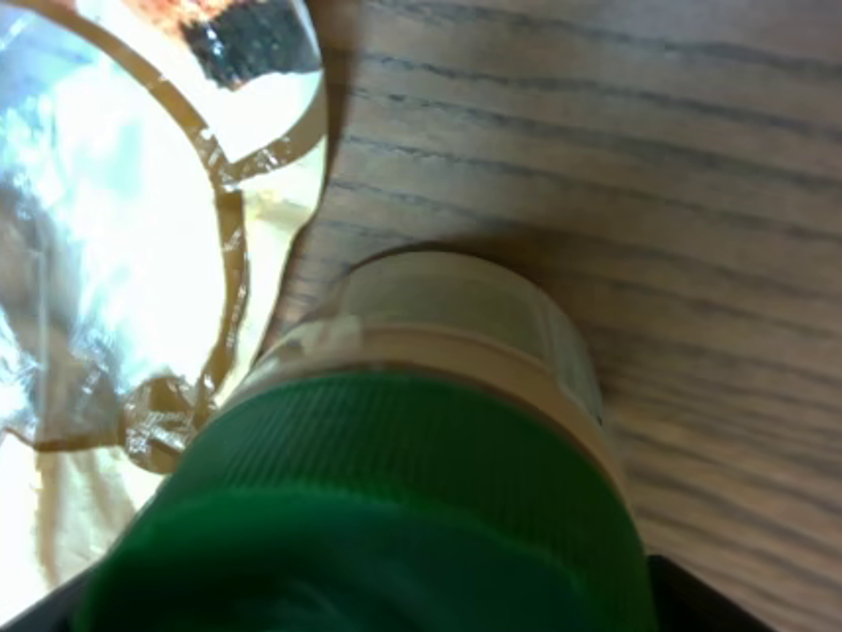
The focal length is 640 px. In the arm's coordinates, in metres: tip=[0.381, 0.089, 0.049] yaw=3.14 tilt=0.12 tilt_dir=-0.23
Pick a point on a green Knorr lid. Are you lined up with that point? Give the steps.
Green Knorr lid: at (376, 558)
Spot straight below the gripper: (438, 408)
Gap right in the image ~ 0.001 m
Gap up in the image ~ 0.027 m (measured in the arm's xy plane; from this camera angle, the point appears below the landing spot)
Image right, in the arm's axes = (cos(yaw), sin(yaw)) = (cos(3.14), sin(3.14)) = (-1.000, 0.002)
Image up, in the arm's axes = (-sin(yaw), cos(yaw)) = (-0.002, -1.000)
Move = gap right * image right + gap up * image up = 0.001 * (-1.000, 0.002) + 0.027 * (-0.002, -1.000) = (-0.001, -0.027) m
Target = tip + move = (0.381, 0.089) + (-0.001, -0.027) = (0.380, 0.062) m
Distance to move = sqrt((-0.001)**2 + (-0.027)**2) = 0.027 m
Lined up (within 0.02 m)? 0.027 >= 0.02, so no
